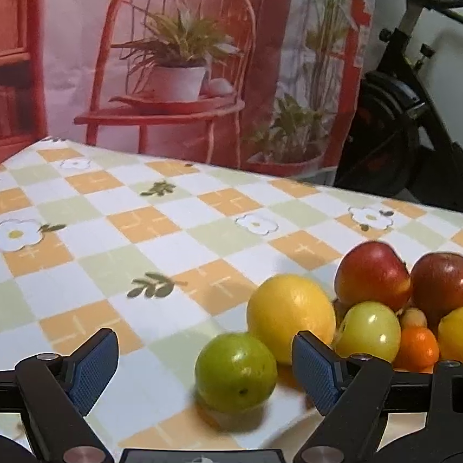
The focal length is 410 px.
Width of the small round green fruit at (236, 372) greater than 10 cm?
Nope.
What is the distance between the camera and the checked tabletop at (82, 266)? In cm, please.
Around 32.1 cm.
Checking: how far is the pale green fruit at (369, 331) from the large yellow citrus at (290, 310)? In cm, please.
Around 5.5 cm.
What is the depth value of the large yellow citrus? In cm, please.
Around 23.4 cm.
